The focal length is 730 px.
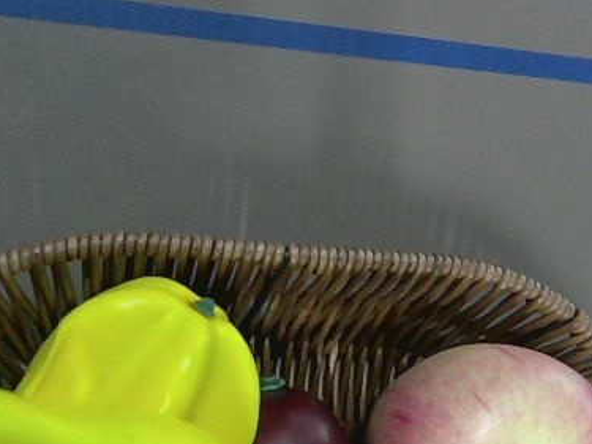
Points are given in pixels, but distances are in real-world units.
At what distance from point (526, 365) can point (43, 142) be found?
0.170m

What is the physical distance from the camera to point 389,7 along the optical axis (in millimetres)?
281

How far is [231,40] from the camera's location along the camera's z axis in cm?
26.0

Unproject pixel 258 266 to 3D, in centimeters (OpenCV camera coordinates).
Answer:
(-1.2, 1.4, 22.6)

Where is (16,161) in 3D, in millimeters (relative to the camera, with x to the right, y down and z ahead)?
(-93, -20, 236)

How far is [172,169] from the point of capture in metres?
0.254

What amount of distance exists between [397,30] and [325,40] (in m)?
0.029

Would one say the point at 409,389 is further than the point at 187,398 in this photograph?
Yes

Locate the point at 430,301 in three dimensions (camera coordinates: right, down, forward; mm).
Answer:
(46, 27, 257)

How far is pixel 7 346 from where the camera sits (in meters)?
0.224

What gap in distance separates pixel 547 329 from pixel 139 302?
146 mm

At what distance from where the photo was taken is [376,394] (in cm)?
27.6

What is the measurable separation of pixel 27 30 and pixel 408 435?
0.582ft

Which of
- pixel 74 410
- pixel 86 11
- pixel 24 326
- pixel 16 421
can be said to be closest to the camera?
pixel 16 421

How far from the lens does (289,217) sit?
0.884ft

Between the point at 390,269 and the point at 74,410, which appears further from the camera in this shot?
the point at 390,269

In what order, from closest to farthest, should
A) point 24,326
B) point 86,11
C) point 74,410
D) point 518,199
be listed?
1. point 74,410
2. point 24,326
3. point 86,11
4. point 518,199

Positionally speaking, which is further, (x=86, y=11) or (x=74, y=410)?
(x=86, y=11)

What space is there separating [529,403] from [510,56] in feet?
0.475

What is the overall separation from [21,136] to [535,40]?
20.4 cm

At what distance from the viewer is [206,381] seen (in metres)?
0.190

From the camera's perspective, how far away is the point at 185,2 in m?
0.254

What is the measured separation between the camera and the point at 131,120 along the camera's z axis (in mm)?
249
